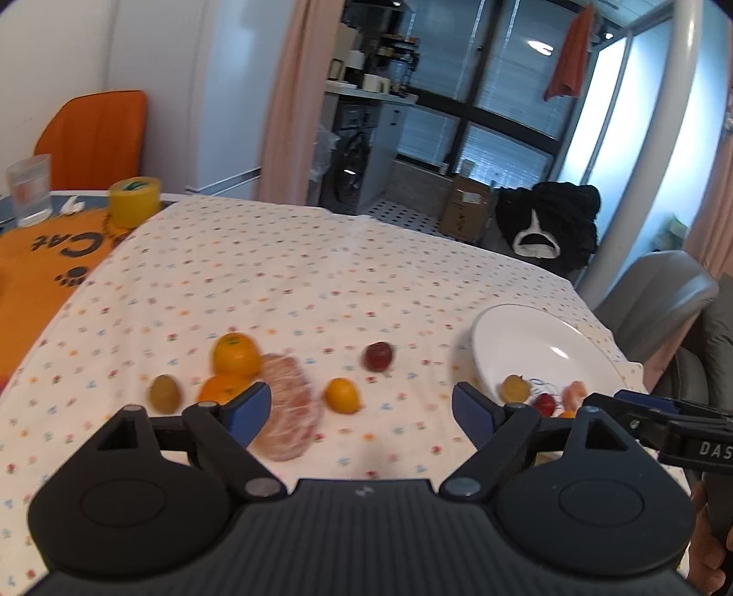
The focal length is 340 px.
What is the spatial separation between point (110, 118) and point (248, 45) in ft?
1.55

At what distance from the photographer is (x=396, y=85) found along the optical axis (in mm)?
2231

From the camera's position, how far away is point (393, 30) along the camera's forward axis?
2.14m

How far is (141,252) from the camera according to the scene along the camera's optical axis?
31.3 cm

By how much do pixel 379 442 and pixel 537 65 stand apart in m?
2.93

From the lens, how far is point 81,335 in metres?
0.22

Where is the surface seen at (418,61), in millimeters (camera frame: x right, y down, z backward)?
(428, -1958, -2179)

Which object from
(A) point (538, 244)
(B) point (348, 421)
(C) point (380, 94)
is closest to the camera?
(B) point (348, 421)

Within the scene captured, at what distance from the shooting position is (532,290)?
0.50 metres

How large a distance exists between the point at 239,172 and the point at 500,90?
2.25 m

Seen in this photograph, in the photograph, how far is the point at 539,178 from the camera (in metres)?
2.40

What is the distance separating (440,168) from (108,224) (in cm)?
264.8

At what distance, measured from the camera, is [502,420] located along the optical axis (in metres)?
0.10

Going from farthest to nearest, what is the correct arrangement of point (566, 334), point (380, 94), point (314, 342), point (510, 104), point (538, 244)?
point (510, 104), point (380, 94), point (538, 244), point (566, 334), point (314, 342)

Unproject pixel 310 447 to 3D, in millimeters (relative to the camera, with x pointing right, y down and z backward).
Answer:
(-37, 97, -221)

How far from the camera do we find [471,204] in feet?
7.74

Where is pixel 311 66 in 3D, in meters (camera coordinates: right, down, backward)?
(-0.185, -0.848, -0.974)

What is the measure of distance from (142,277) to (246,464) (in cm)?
29.7

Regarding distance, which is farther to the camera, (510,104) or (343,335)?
(510,104)

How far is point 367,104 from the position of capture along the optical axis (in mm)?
1663

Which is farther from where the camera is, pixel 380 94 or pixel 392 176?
pixel 392 176

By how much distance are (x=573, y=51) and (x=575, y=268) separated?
146.1 centimetres

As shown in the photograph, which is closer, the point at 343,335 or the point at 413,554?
the point at 413,554
